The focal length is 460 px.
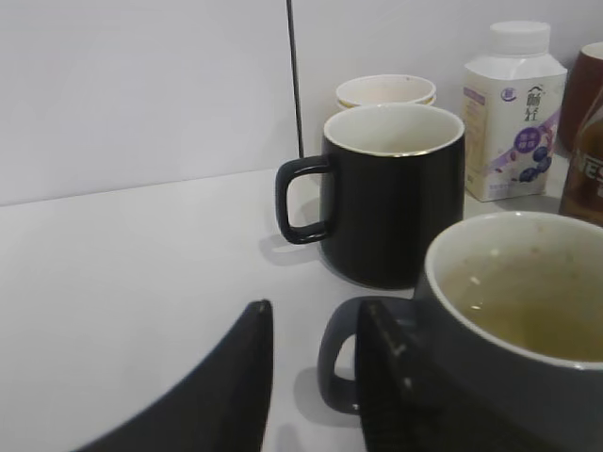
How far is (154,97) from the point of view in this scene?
1.256 feet

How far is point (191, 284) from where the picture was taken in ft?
0.957

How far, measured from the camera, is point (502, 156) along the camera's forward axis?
0.334 metres

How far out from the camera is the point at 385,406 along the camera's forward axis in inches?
3.28

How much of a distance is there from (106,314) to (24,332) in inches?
1.77

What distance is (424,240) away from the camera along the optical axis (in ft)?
0.853

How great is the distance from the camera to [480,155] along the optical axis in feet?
1.123

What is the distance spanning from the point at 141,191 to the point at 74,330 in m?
0.165

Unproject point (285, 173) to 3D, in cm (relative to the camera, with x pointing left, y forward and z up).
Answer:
(0.9, 26.2, 2.1)

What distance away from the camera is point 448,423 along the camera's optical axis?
2.66 inches

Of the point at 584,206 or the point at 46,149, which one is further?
the point at 46,149

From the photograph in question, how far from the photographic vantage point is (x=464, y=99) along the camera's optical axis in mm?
354

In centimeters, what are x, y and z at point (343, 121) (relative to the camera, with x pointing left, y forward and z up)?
(-2.6, 29.2, 5.6)

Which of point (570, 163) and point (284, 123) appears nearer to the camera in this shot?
point (570, 163)

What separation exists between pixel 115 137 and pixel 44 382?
0.720 ft

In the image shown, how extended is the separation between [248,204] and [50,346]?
17.1cm
